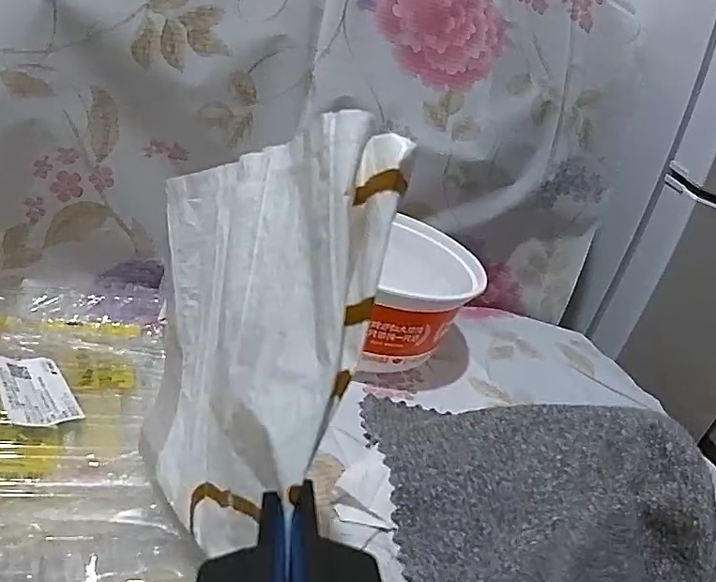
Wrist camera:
### Depth to pixel (145, 158), please. (in centimetres)
Approx. 35.2 centimetres.

### For this image, determine the depth of pixel (73, 516). (in centimetres)
Approx. 19.8 centimetres.

### Now find how far pixel (453, 247) is from pixel (350, 331). (in centimetres)
Approx. 31.1 centimetres.

### i need the depth for pixel (547, 238)
(in centimetres)
Approx. 51.1 centimetres.

